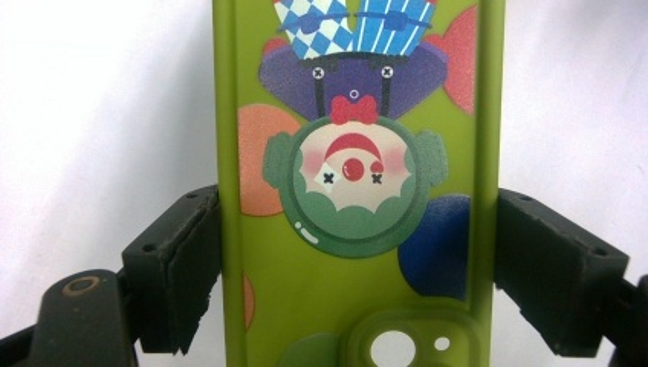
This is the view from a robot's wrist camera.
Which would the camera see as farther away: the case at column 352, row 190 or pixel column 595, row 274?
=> the case at column 352, row 190
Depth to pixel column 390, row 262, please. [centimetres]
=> around 8 centimetres
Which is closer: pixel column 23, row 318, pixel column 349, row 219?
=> pixel column 349, row 219
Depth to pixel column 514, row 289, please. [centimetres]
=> around 8 centimetres
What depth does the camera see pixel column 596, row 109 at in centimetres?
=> around 16 centimetres
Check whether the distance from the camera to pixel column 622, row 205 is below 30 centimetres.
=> yes
